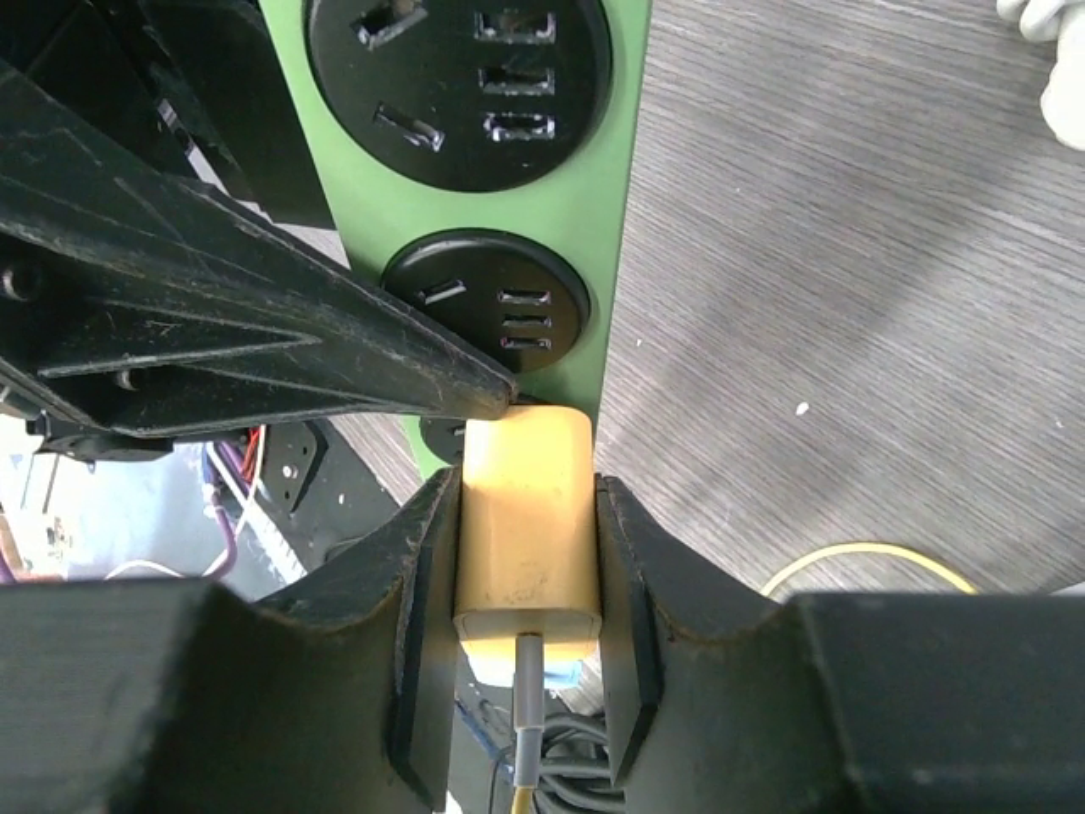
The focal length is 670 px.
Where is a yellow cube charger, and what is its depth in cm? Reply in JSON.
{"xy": [524, 518], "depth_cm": 12.2}
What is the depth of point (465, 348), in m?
0.119
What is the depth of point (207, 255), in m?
0.093
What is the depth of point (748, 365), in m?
0.277
